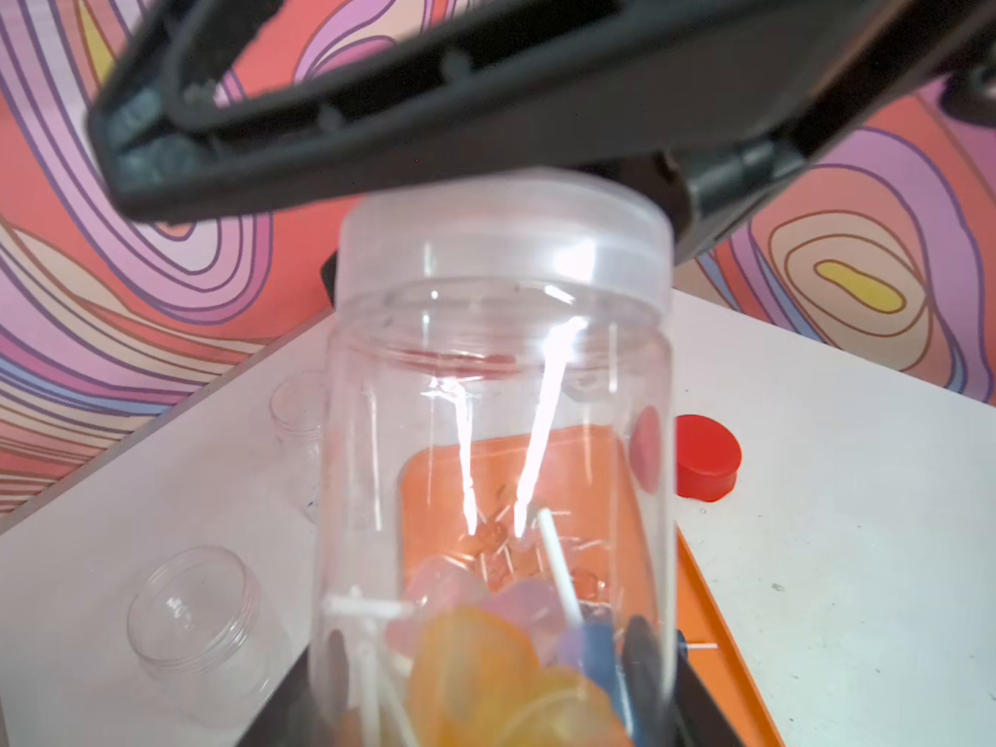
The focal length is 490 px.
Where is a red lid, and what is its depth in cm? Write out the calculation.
Pixel: (710, 453)
Edge pixels: (708, 418), (708, 501)
Apparent size = 501 - 418 = 83 px
True size ≈ 6.8 cm
Depth = focal length × true size / apparent size = 490 × 6.8 / 83 = 40.1 cm
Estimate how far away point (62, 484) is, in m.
0.45
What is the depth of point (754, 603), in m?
0.36
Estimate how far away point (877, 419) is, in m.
0.48
